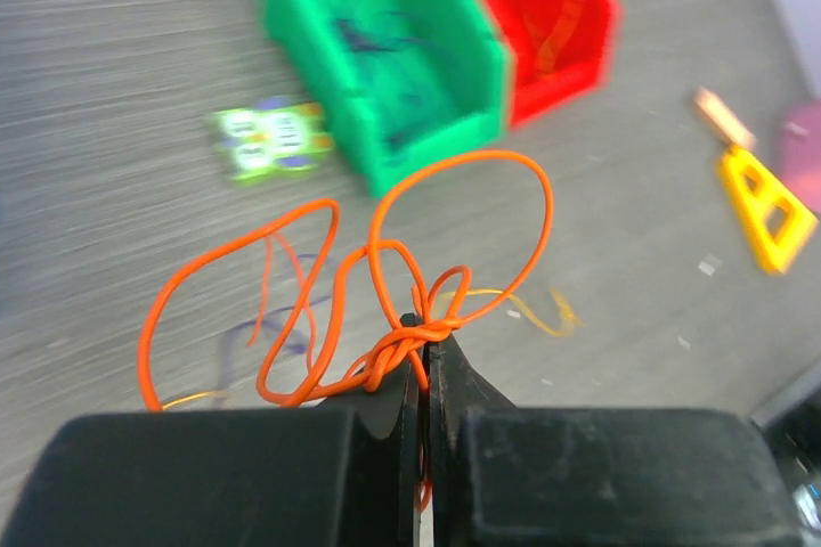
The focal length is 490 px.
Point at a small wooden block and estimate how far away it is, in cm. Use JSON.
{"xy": [720, 119], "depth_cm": 51.3}
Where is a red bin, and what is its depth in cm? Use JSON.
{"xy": [559, 31], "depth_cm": 42.5}
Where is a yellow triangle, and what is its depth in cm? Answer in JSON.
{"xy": [764, 196], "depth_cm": 51.7}
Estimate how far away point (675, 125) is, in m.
0.505
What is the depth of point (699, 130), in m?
0.517
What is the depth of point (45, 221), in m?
0.291
